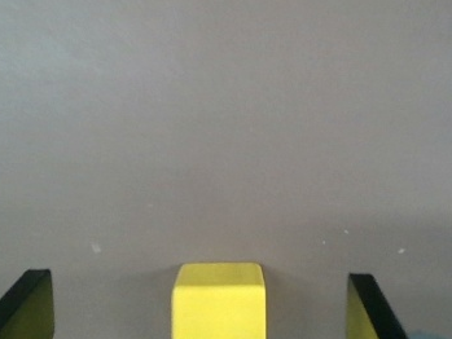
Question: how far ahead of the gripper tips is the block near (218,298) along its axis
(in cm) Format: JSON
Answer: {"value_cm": 9.8}

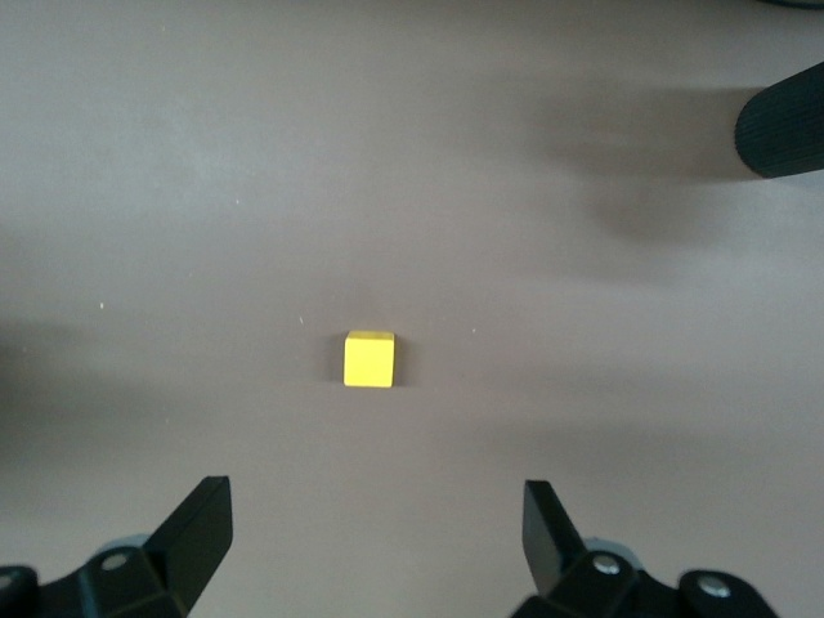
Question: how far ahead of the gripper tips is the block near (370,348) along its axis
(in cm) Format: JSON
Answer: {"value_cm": 34.5}

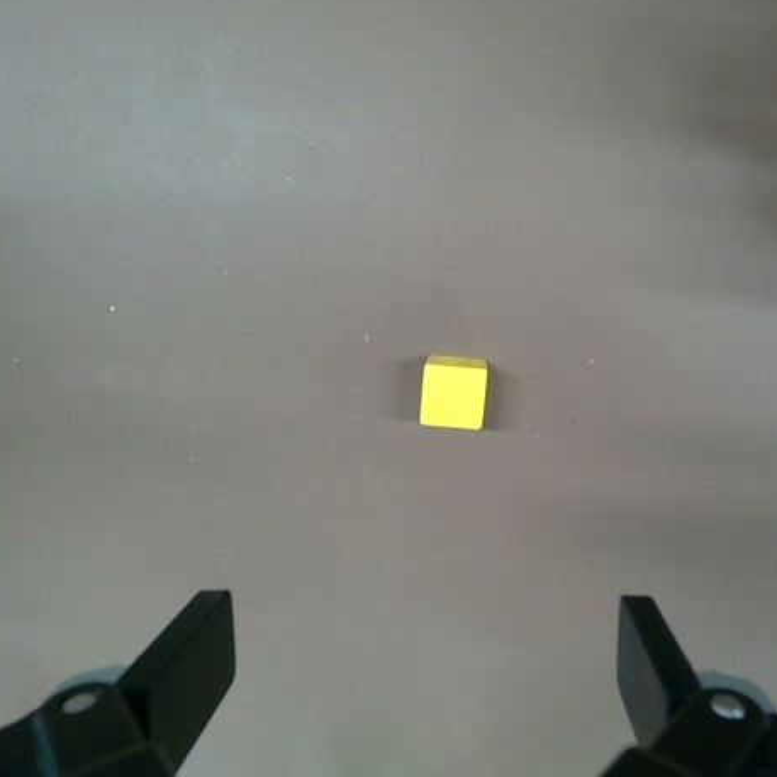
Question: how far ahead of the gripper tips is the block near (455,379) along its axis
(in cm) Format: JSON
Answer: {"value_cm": 35.5}

